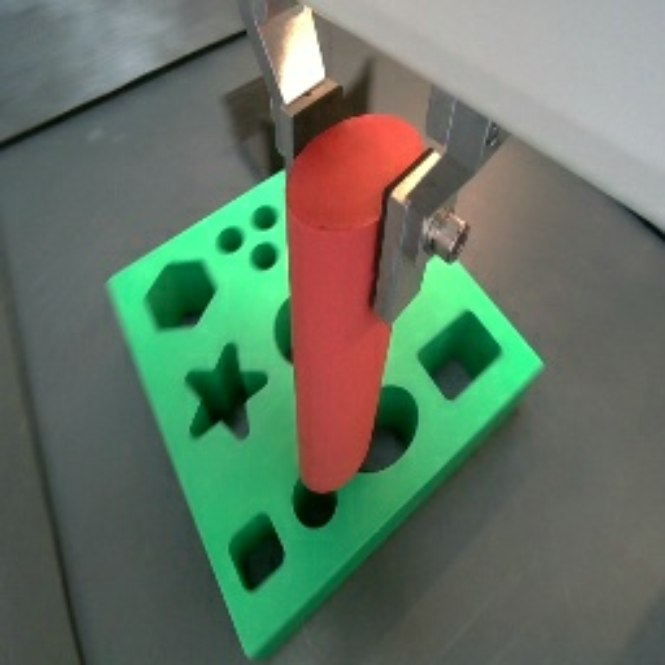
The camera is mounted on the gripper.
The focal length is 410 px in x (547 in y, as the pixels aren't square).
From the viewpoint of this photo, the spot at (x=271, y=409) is 10.6 inches away.
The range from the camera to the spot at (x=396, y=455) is 11.9 inches.
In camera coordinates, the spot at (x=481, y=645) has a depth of 10.0 inches.
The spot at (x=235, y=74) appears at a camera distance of 20.1 inches.
